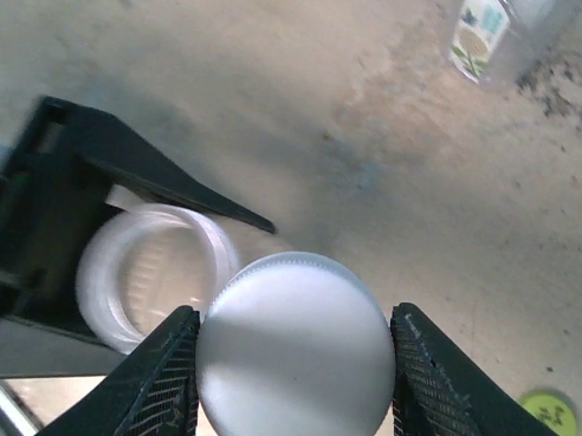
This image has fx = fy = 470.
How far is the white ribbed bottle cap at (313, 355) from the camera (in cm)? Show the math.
Real size ≈ 3.7 cm
Opposite edges: (196, 355), (393, 355)
Size in pixels = 393 − 196 = 197 px
Distance from the camera = focal length × real size / size in pixels = 470 × 3.7 / 197 = 8.8 cm
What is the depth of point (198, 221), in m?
0.116
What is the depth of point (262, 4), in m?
0.385
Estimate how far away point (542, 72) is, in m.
0.333
